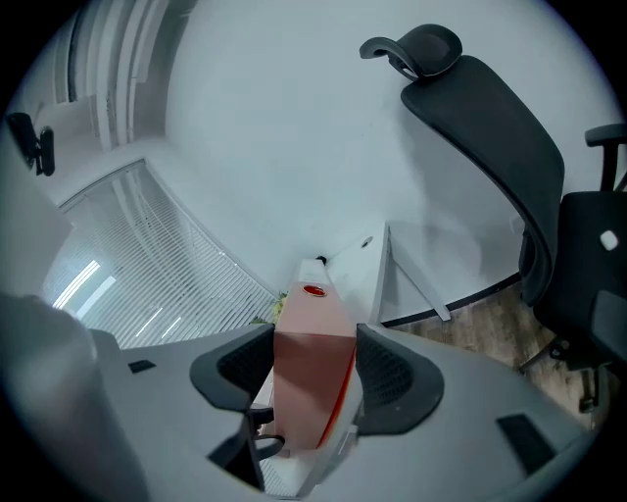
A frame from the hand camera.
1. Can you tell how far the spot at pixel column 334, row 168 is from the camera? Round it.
56 centimeters
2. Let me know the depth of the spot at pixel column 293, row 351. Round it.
10 centimeters
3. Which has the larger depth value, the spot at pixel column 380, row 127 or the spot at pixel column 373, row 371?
the spot at pixel column 380, row 127
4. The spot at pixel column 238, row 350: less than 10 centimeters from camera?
yes
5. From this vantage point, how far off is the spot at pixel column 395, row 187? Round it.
51 centimeters
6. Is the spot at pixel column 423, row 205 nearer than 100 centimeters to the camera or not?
yes
